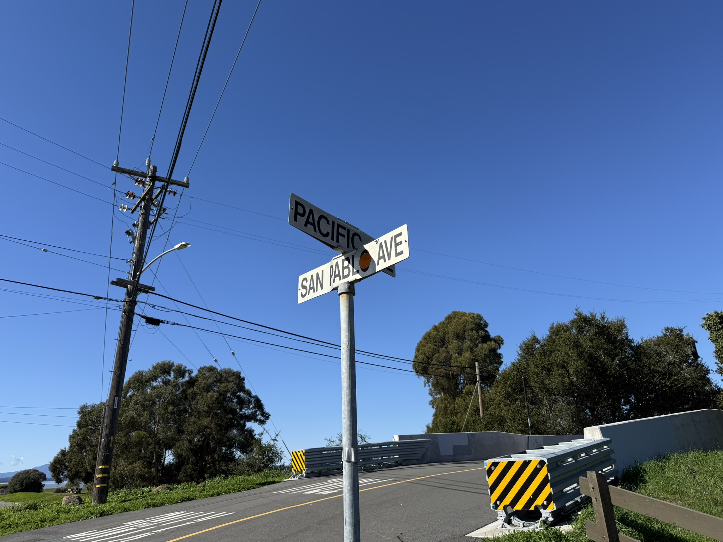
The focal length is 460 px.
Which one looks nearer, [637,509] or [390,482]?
[637,509]

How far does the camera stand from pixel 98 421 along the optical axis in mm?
36094

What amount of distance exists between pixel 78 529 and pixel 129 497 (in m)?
5.51

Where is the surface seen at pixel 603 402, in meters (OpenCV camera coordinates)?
(17.63, 9.56, 33.34)

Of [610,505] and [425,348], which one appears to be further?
[425,348]

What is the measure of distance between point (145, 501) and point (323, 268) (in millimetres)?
13197

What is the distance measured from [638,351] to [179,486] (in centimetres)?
3299

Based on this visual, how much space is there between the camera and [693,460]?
36.3ft

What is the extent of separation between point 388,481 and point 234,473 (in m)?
11.5

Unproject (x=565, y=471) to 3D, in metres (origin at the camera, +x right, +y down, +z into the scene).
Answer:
(3.39, 3.34, 7.62)

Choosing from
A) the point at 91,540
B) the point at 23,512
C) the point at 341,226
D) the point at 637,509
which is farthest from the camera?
the point at 23,512

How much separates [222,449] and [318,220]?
36.2 metres

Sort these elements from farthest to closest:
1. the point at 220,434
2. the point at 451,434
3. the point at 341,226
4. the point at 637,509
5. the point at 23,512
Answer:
1. the point at 220,434
2. the point at 451,434
3. the point at 23,512
4. the point at 637,509
5. the point at 341,226

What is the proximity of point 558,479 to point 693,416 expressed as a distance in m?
11.5

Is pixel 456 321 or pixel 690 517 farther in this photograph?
pixel 456 321

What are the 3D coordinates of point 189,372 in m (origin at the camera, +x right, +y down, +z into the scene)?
(-14.08, 8.32, 37.53)

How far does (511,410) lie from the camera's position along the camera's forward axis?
36125 mm

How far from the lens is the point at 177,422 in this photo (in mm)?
34812

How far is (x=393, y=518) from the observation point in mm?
8797

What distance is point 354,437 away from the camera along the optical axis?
2893 mm

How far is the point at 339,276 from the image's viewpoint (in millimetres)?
3572

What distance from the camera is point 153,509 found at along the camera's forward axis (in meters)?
12.3

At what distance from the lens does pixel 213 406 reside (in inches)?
1378
